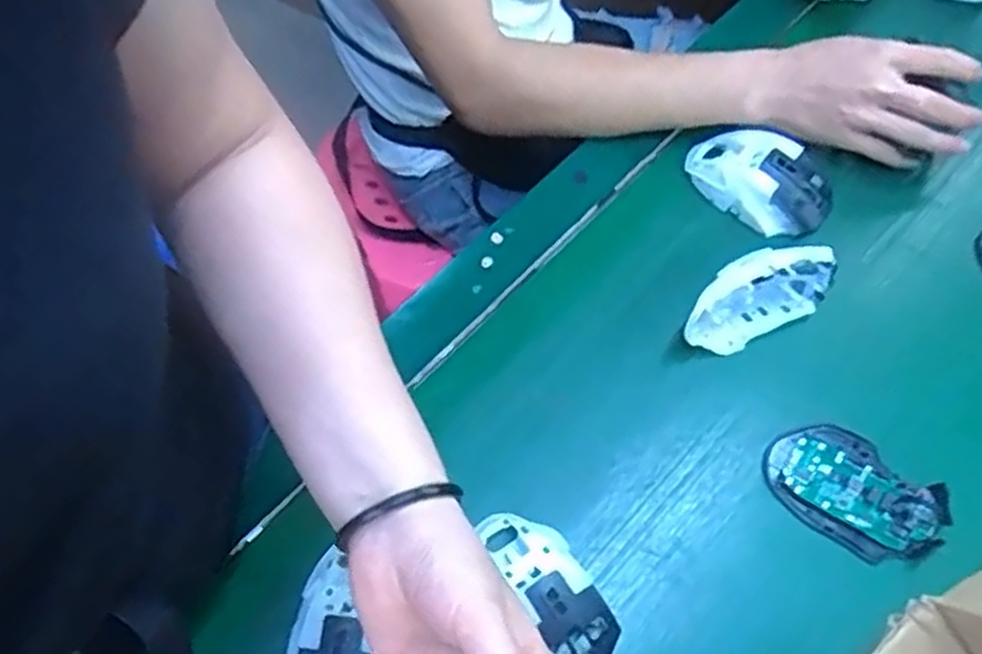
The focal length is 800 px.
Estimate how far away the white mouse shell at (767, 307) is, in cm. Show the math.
Edge pixels: (682, 333), (835, 255)
Actual size ~ 12.2 cm
Apparent size = sqrt((835 - 682)**2 + (333 - 255)**2) = 172 px
Distance from the camera = focal length * actual size / apparent size = 800 * 12.2 / 172 = 56.7 cm
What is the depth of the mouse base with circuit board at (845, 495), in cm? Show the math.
Edge pixels: (770, 444), (942, 543)
Actual size ~ 13.3 cm
Apparent size = sqrt((942 - 770)**2 + (543 - 444)**2) = 198 px
Distance from the camera = focal length * actual size / apparent size = 800 * 13.3 / 198 = 53.7 cm
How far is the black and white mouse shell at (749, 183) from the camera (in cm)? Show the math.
Edge pixels: (693, 145), (823, 222)
Actual size ~ 11.8 cm
Apparent size = sqrt((823 - 693)**2 + (222 - 145)**2) = 151 px
Distance from the camera = focal length * actual size / apparent size = 800 * 11.8 / 151 = 62.5 cm
